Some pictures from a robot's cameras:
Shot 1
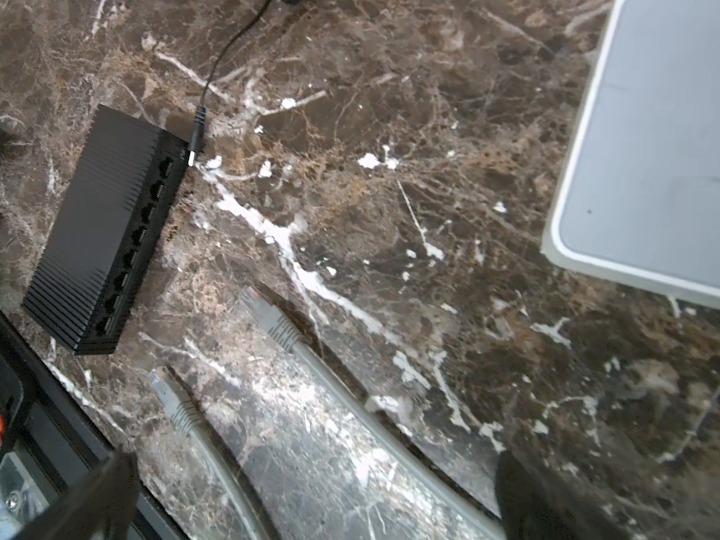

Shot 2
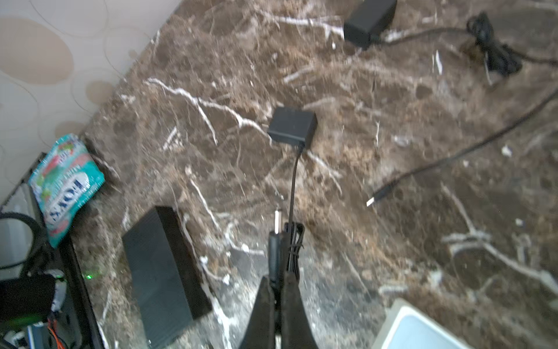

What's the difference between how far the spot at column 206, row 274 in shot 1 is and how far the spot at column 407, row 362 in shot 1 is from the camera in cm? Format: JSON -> {"estimate_cm": 4}
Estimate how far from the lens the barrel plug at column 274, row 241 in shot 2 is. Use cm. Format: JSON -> {"estimate_cm": 8}
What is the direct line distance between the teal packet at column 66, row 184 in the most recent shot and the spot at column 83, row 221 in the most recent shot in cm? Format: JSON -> {"estimate_cm": 6}
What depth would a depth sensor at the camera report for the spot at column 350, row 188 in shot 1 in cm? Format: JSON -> {"estimate_cm": 20}
